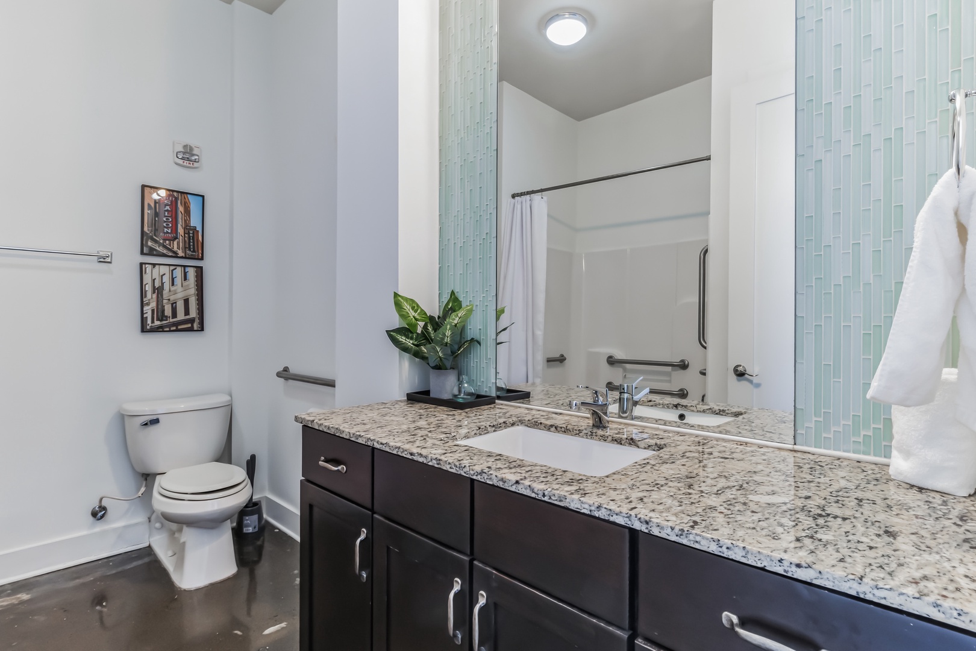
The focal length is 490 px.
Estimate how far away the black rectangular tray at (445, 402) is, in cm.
158.7
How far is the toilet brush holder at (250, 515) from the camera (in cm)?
245.5
